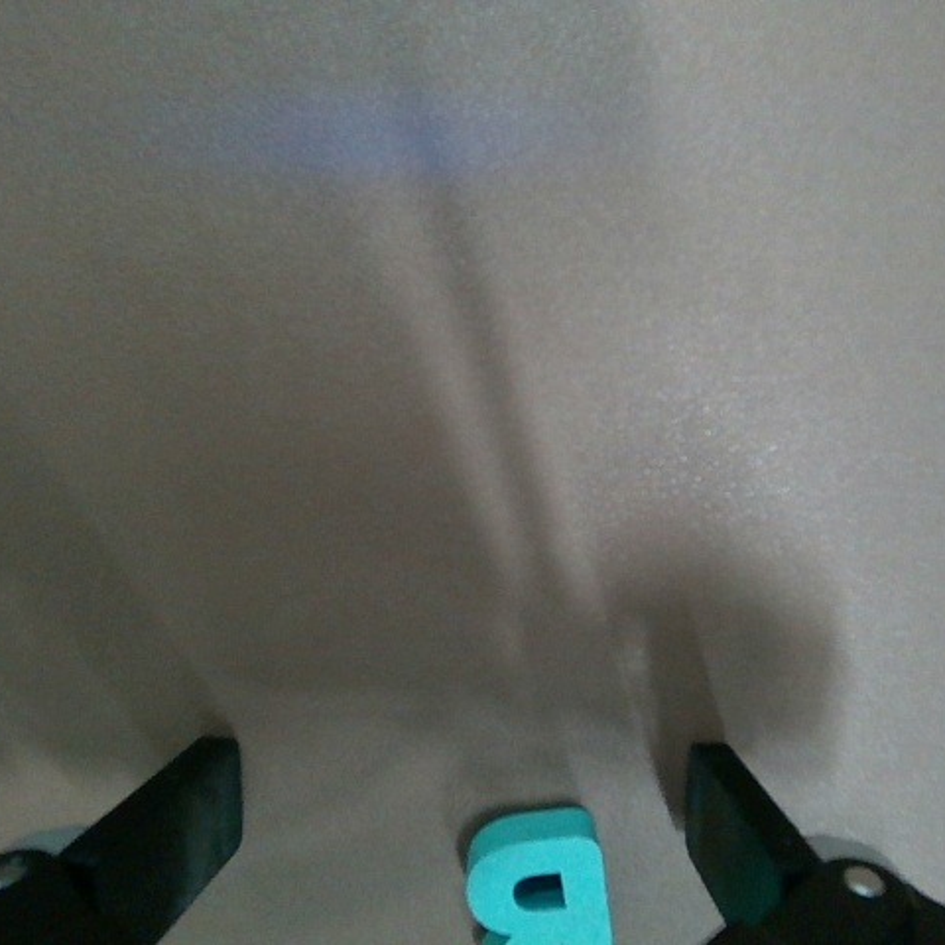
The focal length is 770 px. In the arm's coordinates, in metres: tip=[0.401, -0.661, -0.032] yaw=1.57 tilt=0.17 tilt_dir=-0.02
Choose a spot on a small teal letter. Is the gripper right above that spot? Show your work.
Small teal letter: pixel (534, 865)
Where the gripper would land: (468, 769)
Offset right in the picture ~ 0.013 m
Offset up in the picture ~ 0.003 m
Picture right, in the arm's axes = (cos(yaw), sin(yaw)) = (cos(1.57), sin(1.57)) = (0.001, 1.000)
Picture up, in the arm's axes = (-sin(yaw), cos(yaw)) = (-1.000, 0.001)
Move = offset right * picture right + offset up * picture up = 0.013 * (0.001, 1.000) + 0.003 * (-1.000, 0.001) = (-0.003, 0.013) m
Target = tip + move = (0.401, -0.661) + (-0.003, 0.013) = (0.398, -0.648) m
Distance to move = sqrt((-0.003)**2 + 0.013**2) = 0.013 m
Lined up (within 0.02 m)? 0.013 < 0.02, so yes
